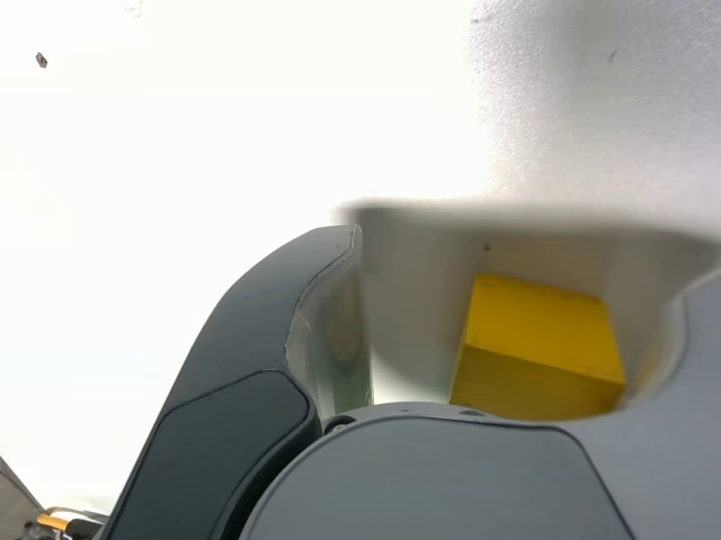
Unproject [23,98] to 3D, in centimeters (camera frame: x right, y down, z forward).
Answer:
(-13.2, -6.8, 17.2)

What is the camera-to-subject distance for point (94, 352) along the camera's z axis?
0.25 m

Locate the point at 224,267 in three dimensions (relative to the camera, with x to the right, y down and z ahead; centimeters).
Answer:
(-5.5, -0.1, 18.3)

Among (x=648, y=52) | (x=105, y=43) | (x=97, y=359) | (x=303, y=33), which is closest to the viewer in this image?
(x=648, y=52)

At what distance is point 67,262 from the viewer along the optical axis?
216mm

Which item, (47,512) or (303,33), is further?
(47,512)

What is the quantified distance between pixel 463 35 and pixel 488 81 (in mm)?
13

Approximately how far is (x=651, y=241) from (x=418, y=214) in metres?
0.07

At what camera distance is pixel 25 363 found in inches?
11.13

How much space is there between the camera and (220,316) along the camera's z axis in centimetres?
8.8

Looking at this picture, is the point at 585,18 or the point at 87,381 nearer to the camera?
the point at 585,18

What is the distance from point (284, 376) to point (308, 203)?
0.09m

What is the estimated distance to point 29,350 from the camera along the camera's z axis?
0.27 meters

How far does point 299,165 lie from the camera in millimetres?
149

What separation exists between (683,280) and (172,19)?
0.572 feet

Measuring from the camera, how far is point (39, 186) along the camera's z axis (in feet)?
0.64

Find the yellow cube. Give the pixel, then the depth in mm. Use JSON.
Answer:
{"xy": [540, 350], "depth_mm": 118}

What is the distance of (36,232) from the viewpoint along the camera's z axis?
0.21 meters
